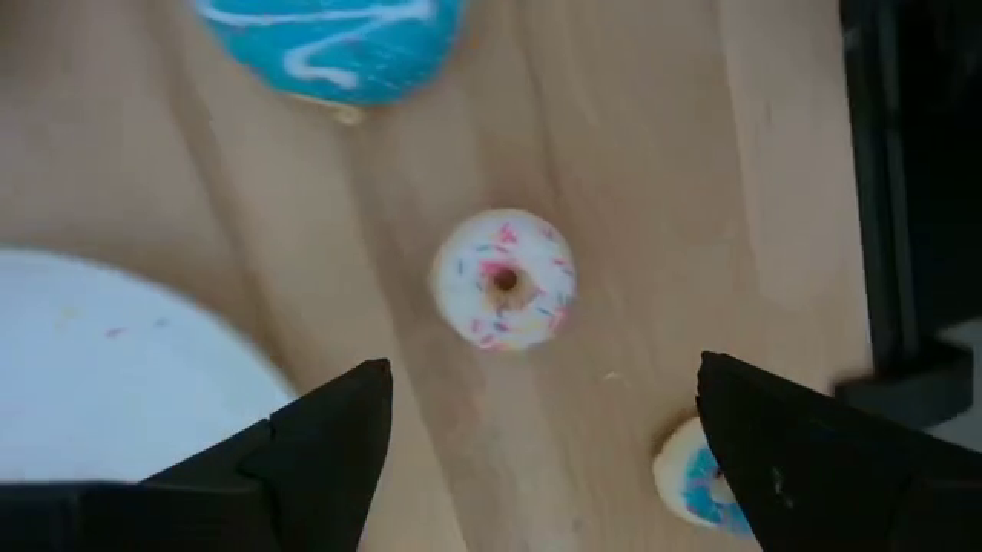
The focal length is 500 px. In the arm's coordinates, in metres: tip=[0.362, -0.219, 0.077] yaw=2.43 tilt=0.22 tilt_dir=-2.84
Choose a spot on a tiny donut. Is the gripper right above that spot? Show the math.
Tiny donut: pixel (504, 282)
Where the gripper would land: (504, 306)
Offset right in the image: about 0.001 m
Offset up in the image: about 0.007 m
Image right, in the arm's axes = (cos(yaw), sin(yaw)) = (cos(2.43), sin(2.43)) = (-0.757, 0.653)
Image up, in the arm's axes = (-sin(yaw), cos(yaw)) = (-0.653, -0.757)
Move = offset right * image right + offset up * image up = 0.001 * (-0.757, 0.653) + 0.007 * (-0.653, -0.757) = (-0.005, -0.005) m
New position = tip + move = (0.362, -0.219) + (-0.005, -0.005) = (0.357, -0.224) m
Distance to move = sqrt((-0.005)^2 + (-0.005)^2) = 0.007 m
Lined up (within 0.02 m)? 0.007 < 0.02, so yes
